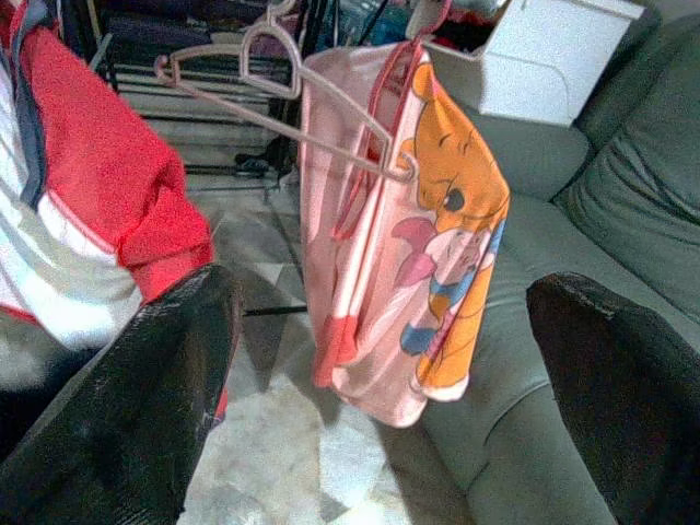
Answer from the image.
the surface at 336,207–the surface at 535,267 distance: 43.2 cm
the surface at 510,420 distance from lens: 58.8 cm
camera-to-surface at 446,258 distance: 51.6 cm
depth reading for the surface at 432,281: 53.4 cm
